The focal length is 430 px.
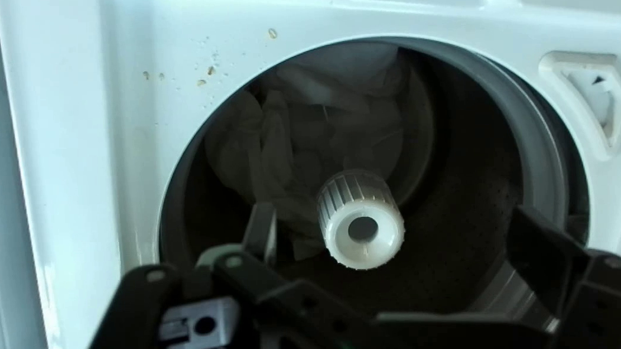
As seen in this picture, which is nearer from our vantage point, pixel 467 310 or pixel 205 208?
pixel 467 310

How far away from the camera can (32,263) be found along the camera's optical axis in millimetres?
450

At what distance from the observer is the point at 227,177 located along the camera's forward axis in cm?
90.8

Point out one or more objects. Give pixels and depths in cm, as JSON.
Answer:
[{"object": "tub", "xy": [471, 195], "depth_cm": 91.2}]

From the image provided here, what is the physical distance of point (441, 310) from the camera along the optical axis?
71.9 centimetres

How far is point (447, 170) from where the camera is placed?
0.980 meters

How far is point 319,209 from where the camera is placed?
0.549 meters

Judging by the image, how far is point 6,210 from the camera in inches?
16.94

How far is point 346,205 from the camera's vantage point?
19.68 inches

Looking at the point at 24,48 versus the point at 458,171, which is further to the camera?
the point at 458,171

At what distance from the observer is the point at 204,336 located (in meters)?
0.115

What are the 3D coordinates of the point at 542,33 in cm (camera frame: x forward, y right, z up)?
(38.8, 20.7, 12.6)

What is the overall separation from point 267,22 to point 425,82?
0.635 meters

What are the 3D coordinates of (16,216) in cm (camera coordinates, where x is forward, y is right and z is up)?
(43.6, -29.6, -4.2)

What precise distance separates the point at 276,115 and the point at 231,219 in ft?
0.836

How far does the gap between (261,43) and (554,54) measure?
268mm

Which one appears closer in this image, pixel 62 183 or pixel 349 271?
pixel 62 183

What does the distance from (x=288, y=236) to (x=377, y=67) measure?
1.413ft
